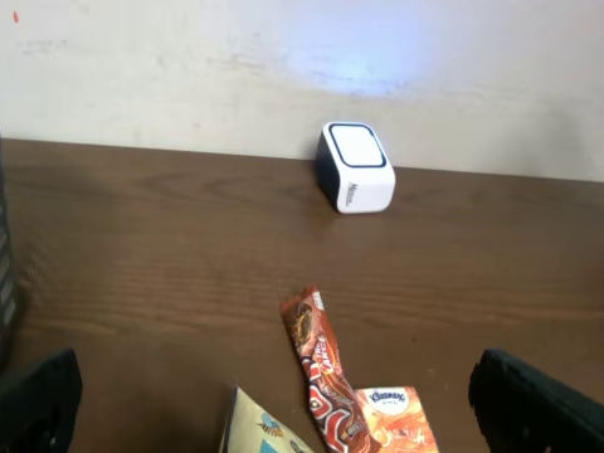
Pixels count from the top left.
**Question:** If I'm looking through this camera, how far away is the scanner at pixel (355, 166)?
[1] 1169 millimeters
[2] 555 millimeters
**Answer:** [2] 555 millimeters

**Question:** From the camera, how far is the spot at (210, 189)?
[1] 394 millimeters
[2] 784 millimeters
[3] 556 millimeters
**Answer:** [3] 556 millimeters

**Question:** I want to know how far the wrapper at pixel (321, 370) is from the camera.
[1] 656 millimeters
[2] 336 millimeters
**Answer:** [2] 336 millimeters

**Question:** depth of the spot at (155, 253)
[1] 294 millimeters
[2] 437 millimeters
**Answer:** [2] 437 millimeters

**Question:** Distance between the scanner at pixel (355, 166) and the wrapper at pixel (321, 370) please
[1] 301 millimeters
[2] 160 millimeters
[3] 85 millimeters
**Answer:** [1] 301 millimeters

**Question:** Guess how far the spot at (342, 132) is from the lens.
[1] 1015 millimeters
[2] 198 millimeters
[3] 341 millimeters
[4] 589 millimeters
**Answer:** [4] 589 millimeters

